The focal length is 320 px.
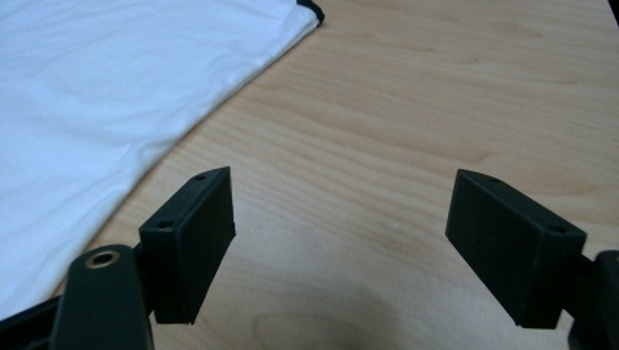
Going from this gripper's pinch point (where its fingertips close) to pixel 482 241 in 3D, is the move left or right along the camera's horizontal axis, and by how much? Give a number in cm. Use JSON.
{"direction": "right", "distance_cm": 3.7}

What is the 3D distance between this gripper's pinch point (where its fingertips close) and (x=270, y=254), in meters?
0.043

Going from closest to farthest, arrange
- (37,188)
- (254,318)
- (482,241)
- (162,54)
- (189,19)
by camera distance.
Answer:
(482,241)
(254,318)
(37,188)
(162,54)
(189,19)

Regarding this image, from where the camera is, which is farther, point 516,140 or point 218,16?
point 218,16

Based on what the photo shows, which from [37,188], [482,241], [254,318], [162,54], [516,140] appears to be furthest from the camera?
[162,54]

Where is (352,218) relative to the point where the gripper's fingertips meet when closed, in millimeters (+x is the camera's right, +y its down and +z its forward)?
(11, 13, 34)

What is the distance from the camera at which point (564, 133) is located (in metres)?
0.186

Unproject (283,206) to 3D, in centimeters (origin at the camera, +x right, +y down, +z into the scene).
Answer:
(-1.2, 1.5, 14.9)

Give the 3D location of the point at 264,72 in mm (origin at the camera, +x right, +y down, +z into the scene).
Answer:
(-30, -70, 217)

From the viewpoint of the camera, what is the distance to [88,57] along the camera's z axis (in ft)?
0.719

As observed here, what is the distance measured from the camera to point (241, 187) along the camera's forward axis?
155mm

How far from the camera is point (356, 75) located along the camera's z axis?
217 mm

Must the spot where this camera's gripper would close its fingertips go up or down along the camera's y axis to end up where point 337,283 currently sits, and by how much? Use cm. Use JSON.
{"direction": "down", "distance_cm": 3.7}

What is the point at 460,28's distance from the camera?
0.865 ft

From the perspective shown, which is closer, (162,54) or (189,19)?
(162,54)

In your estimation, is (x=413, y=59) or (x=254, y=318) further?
(x=413, y=59)

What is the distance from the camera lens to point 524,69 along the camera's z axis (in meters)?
0.228

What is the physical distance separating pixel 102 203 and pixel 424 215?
147 millimetres

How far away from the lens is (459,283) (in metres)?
0.128

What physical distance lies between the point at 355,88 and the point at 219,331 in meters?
0.160

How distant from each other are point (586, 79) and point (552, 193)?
12.3cm

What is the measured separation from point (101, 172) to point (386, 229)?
0.140 metres

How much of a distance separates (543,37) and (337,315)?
11.18 inches

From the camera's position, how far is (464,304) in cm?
12.3

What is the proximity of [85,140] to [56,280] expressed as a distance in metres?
0.079

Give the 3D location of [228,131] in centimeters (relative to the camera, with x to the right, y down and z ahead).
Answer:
(-4.6, -2.4, 17.9)

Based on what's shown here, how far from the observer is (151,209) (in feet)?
0.479
